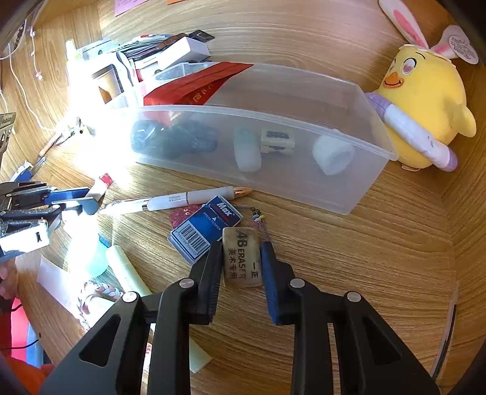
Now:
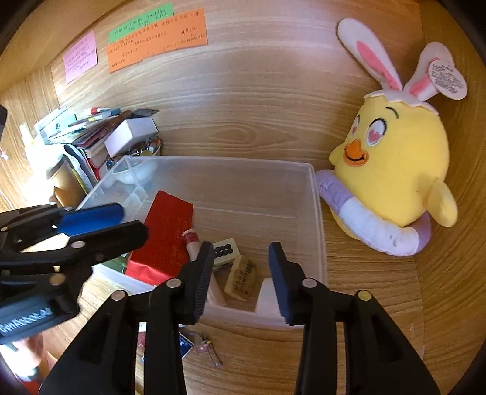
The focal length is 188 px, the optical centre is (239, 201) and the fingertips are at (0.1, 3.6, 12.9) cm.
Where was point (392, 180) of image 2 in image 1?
[423, 97]
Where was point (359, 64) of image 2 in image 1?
[395, 28]
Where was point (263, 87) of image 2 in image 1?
[313, 29]
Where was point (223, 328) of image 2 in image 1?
[278, 204]
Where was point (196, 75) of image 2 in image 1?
[256, 11]
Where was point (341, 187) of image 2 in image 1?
[384, 98]
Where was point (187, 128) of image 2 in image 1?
[240, 54]
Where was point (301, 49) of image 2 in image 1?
[348, 6]
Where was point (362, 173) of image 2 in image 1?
[400, 91]
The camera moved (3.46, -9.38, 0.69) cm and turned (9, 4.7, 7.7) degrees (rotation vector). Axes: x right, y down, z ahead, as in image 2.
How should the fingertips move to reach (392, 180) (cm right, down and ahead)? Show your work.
Same point in image 1: (423, 97)
Lens distortion: too large to triangulate
Estimated depth ~ 11.8 cm
Right of the camera ~ 12.9 cm
Down from the camera ~ -1.7 cm
From the fingertips = (right, down, depth) - fingertips = (12.9, -1.7, 11.8) - (0.1, 3.6, 12.9) = (12.8, -5.3, -1.1) cm
Is that point where the fingertips would close? no
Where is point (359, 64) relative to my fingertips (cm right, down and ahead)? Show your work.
Same point in image 1: (395, 28)
Lens distortion: too large to triangulate
Estimated depth ~ 15.9 cm
Right of the camera ~ 15.9 cm
Down from the camera ~ -18.0 cm
From the fingertips = (right, down, depth) - fingertips = (15.9, -18.0, 15.9) - (0.1, 3.6, 12.9) = (15.8, -21.6, 3.0) cm
Is that point where the fingertips would close? no
